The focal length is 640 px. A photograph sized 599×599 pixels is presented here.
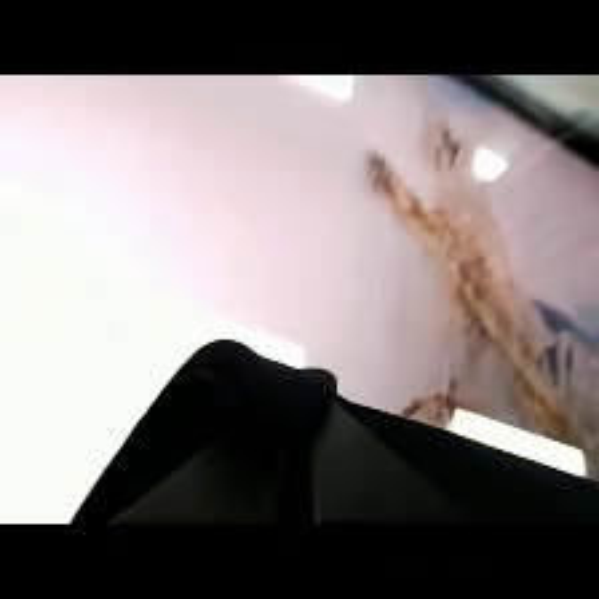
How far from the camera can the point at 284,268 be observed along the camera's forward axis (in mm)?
591

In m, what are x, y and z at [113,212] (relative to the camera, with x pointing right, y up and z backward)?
(-0.134, 0.078, -0.519)

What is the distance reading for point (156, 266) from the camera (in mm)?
526

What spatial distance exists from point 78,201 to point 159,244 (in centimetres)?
7.2

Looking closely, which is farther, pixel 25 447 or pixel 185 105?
pixel 185 105

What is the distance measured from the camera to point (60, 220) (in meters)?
0.491

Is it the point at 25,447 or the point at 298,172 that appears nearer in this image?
the point at 25,447

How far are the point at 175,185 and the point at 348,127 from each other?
0.727ft

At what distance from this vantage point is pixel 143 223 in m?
0.530

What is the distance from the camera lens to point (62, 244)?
489mm

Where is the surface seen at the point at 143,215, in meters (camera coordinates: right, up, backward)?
(-0.113, 0.078, -0.532)

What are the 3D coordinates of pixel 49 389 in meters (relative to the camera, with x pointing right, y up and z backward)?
(-0.161, -0.055, -0.448)

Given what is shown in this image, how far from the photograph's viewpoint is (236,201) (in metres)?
0.582

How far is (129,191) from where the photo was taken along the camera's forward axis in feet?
1.743

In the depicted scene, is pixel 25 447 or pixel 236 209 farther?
pixel 236 209

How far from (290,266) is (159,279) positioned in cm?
13.0

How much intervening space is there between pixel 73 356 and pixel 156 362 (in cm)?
6.3

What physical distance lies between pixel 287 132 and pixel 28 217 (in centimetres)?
27.2

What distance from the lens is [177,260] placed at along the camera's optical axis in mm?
538

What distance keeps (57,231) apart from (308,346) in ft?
0.757

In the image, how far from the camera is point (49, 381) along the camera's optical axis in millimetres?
450
